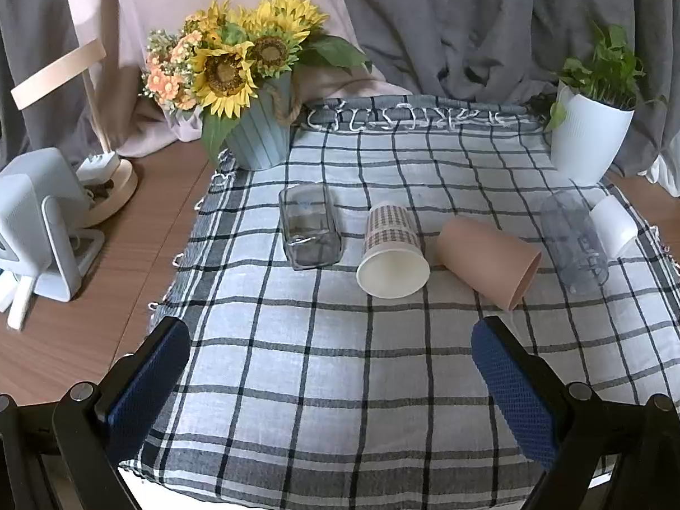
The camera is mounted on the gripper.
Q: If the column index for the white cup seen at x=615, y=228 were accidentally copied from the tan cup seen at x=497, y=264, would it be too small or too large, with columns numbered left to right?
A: too small
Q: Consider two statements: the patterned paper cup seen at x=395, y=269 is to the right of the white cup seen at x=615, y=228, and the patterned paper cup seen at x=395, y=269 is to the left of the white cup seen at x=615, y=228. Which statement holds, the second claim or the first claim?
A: the second claim
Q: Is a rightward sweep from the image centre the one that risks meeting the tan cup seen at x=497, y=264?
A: yes
